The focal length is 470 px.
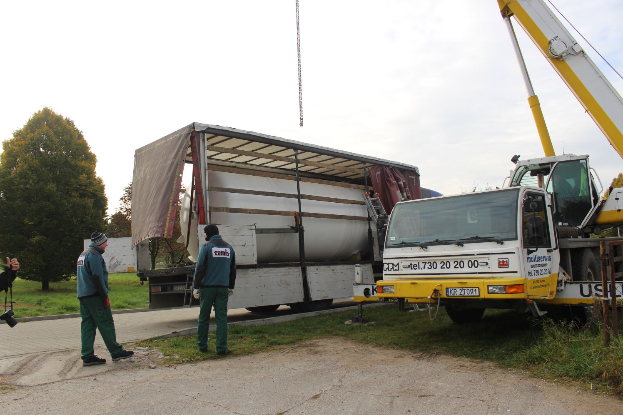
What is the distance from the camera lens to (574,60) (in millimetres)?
10789

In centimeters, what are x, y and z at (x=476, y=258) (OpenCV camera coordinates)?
(218, 68, 624)

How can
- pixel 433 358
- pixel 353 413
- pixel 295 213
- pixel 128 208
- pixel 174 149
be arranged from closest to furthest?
1. pixel 353 413
2. pixel 433 358
3. pixel 174 149
4. pixel 295 213
5. pixel 128 208

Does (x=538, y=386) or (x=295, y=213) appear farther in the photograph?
(x=295, y=213)

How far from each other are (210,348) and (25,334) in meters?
4.56

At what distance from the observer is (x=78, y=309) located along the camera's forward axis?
13.8 meters

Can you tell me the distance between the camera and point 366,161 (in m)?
12.3

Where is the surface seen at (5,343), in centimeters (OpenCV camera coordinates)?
(-523, 232, 805)

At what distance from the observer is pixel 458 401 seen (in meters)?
4.30

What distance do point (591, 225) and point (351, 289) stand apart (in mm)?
5149

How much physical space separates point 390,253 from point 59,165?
813 inches

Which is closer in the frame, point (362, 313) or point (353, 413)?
point (353, 413)

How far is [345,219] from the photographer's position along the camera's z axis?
1169cm

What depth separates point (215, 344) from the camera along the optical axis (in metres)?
7.32

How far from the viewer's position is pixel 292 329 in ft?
28.1

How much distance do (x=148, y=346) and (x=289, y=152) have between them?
554 centimetres

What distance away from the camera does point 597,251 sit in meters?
7.87

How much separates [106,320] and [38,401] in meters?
1.73

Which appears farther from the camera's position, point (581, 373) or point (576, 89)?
point (576, 89)

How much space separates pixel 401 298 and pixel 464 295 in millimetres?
980

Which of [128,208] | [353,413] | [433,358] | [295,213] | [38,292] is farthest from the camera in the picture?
[128,208]

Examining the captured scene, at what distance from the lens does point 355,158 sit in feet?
39.0

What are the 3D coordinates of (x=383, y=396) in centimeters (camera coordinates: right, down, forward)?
(69, 181, 451)
